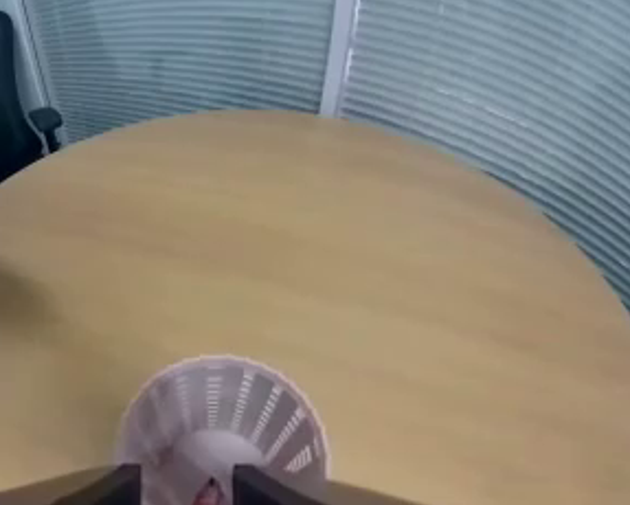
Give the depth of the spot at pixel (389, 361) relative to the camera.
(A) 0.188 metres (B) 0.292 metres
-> B
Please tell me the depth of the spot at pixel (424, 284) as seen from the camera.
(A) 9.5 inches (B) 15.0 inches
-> B
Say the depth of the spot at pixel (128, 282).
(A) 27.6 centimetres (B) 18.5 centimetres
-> A
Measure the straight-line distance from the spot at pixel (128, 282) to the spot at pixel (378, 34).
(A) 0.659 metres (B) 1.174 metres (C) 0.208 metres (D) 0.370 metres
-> A
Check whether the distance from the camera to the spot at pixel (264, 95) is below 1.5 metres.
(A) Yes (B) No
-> A
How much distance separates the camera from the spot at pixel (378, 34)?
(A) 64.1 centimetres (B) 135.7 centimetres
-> A
